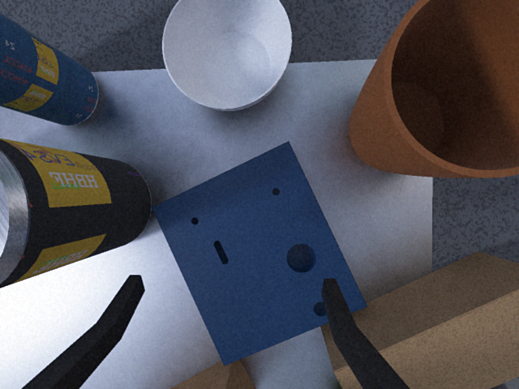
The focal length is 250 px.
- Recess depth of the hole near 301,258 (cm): 1.2
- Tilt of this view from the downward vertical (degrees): 5
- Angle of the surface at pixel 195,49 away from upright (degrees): 35
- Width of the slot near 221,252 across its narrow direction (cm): 0.5
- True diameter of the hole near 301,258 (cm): 2.1
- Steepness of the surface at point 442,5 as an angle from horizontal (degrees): 88
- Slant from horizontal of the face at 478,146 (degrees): 84
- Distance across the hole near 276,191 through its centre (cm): 0.5
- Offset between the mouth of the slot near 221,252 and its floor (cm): 1.0
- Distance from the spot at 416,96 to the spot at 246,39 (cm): 13.7
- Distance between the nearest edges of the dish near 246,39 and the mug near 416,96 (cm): 5.0
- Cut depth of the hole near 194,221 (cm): 0.7
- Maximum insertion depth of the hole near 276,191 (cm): 0.6
